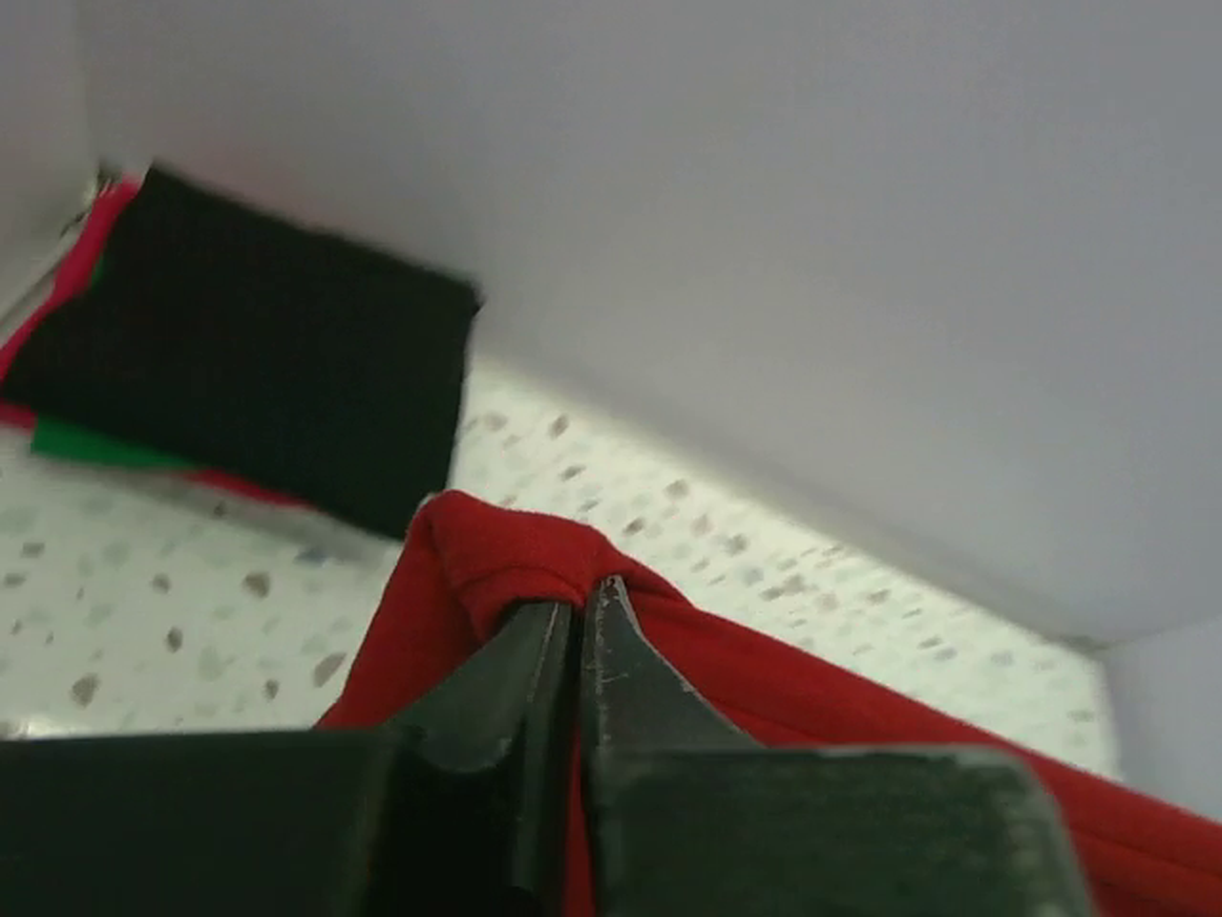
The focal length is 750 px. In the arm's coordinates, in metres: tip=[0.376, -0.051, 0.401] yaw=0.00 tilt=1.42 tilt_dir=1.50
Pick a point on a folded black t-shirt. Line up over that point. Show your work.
Folded black t-shirt: at (249, 344)
Where the gripper would land: (314, 814)
Error right in the image ~ -0.106 m
Error up in the image ~ 0.264 m
Image right, in the arm's axes = (cos(yaw), sin(yaw)) = (cos(0.00), sin(0.00)) = (1.000, 0.000)
Image up, in the arm's axes = (-sin(yaw), cos(yaw)) = (0.000, 1.000)
Move = error right * image right + error up * image up = -0.106 * (1.000, 0.000) + 0.264 * (0.000, 1.000) = (-0.106, 0.264) m
Goal = tip + move = (0.376, -0.051) + (-0.106, 0.264) = (0.270, 0.213) m
Length of the move = sqrt((-0.106)**2 + 0.264**2) = 0.284 m
Lined up before the move (within 0.02 m)? 0.284 >= 0.02, so no
